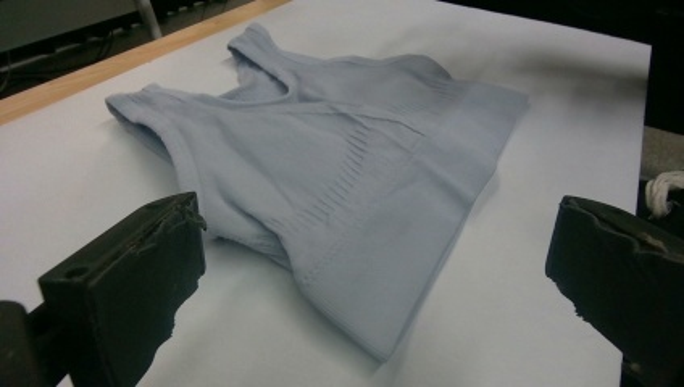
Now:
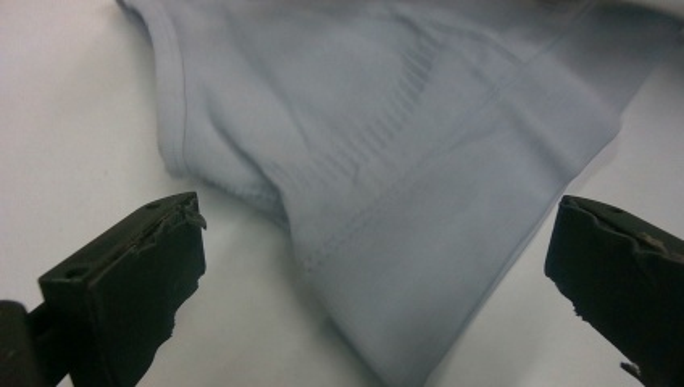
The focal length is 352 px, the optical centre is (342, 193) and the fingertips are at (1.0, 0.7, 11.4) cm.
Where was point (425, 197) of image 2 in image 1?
[375, 229]
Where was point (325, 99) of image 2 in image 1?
[297, 173]
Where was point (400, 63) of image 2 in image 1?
[345, 144]
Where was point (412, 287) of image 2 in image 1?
[377, 288]
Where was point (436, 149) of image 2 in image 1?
[378, 196]
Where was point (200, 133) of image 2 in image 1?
[216, 205]
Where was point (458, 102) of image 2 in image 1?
[388, 164]
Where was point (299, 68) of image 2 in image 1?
[276, 154]
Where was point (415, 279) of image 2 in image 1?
[378, 282]
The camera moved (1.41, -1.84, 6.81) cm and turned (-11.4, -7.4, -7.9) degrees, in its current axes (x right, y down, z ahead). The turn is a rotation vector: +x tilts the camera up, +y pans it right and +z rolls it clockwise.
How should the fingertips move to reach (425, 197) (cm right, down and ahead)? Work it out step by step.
Same point in image 1: (375, 229)
Lens distortion: small
With the camera's turn undone = (375, 229) rotated by (11.4, 7.4, 7.9) degrees = (421, 166)
Parallax in y = 166 − 197 = -31 px
Pixels from centre = 166 − 193 = -27 px
Depth = (focal length × move down − pixels from centre × move ahead) / parallax = (352 × (-1.84) − (-27) × 6.81) / (-31) = (-647.68 − (-183.87)) / (-31) = -463.81 / (-31) = 15.0 cm
Right of the camera = (x − centre x) × depth / focal length = (425 − 342) × 15.0 / 352 = 3.5 cm
Down from the camera = (y − centre y) × depth / focal length = (197 − 193) × 15.0 / 352 = 0.2 cm
From the fingertips = (right, down, depth) − fingertips = (3.5, 0.2, 15.0) − (1.0, 0.7, 11.4) = (2.5, -0.5, 3.6) cm
Would the fingertips close on that exact spot? no
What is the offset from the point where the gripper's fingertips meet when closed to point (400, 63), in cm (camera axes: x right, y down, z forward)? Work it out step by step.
Same point in image 1: (345, 144)
Lens distortion: small
With the camera's turn undone = (345, 144) rotated by (11.4, 7.4, 7.9) degrees = (404, 73)
Parallax in y = 73 − 63 = 10 px
Pixels from centre = 73 − 193 = -120 px
Depth = (focal length × move down − pixels from centre × move ahead) / parallax = (352 × (-1.84) − (-120) × 6.81) / 10 = (-647.68 − (-817.2)) / 10 = 169.52 / 10 = 17.0 cm
Right of the camera = (x − centre x) × depth / focal length = (400 − 342) × 17.0 / 352 = 2.8 cm
Down from the camera = (y − centre y) × depth / focal length = (63 − 193) × 17.0 / 352 = -6.3 cm
From the fingertips = (right, down, depth) − fingertips = (2.8, -6.3, 17.0) − (1.0, 0.7, 11.4) = (1.8, -7.0, 5.6) cm
Would the fingertips close on that exact spot? no
